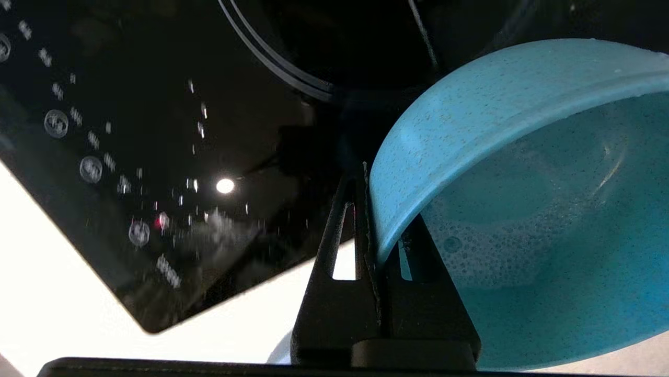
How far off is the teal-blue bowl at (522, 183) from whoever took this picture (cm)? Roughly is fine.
16 cm

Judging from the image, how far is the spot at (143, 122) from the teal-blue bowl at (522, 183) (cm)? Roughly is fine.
21 cm

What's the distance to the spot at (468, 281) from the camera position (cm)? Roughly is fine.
17 cm

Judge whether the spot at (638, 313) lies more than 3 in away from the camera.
Yes

